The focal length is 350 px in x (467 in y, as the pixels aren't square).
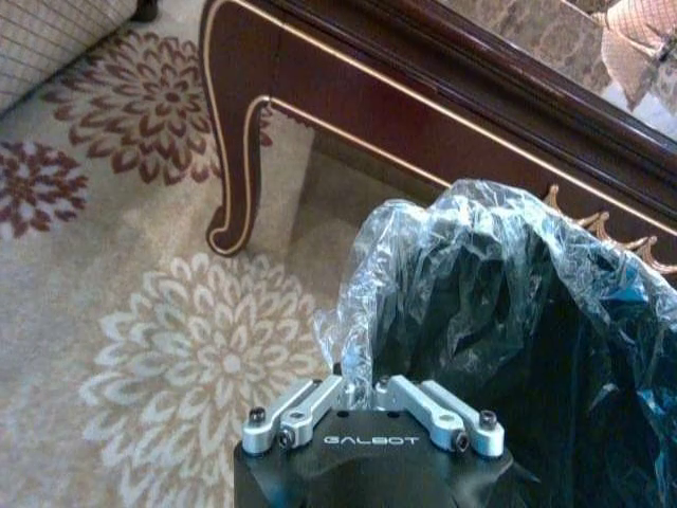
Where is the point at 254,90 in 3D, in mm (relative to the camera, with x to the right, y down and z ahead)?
(-146, -201, 556)

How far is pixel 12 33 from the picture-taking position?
26.40 inches

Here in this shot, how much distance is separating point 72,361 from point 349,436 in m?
0.616

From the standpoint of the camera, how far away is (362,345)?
0.170 meters

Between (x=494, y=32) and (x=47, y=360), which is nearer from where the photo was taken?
(x=494, y=32)

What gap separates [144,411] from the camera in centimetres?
54.7

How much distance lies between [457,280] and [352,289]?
0.263 ft

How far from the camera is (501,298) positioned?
23.5cm

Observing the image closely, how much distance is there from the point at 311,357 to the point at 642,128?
62.8 cm

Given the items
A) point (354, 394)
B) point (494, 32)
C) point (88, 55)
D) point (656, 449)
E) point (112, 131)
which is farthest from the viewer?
point (88, 55)

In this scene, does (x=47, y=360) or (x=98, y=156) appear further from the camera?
(x=98, y=156)

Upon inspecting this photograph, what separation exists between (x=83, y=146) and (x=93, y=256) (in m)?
0.257

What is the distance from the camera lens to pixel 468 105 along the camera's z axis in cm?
53.9

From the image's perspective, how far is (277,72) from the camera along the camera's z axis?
0.539m

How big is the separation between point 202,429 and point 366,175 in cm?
76.0

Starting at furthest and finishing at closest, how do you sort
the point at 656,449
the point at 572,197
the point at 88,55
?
the point at 88,55, the point at 572,197, the point at 656,449

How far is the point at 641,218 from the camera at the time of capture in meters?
0.623

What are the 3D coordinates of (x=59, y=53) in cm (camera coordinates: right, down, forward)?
(-66.8, -35.4, 79.8)

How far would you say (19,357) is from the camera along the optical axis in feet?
1.731

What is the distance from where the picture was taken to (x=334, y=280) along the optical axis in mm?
836

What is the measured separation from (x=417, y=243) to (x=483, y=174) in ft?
1.482

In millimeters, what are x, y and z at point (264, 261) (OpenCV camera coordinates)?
(-182, 11, 789)

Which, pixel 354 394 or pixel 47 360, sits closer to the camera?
pixel 354 394
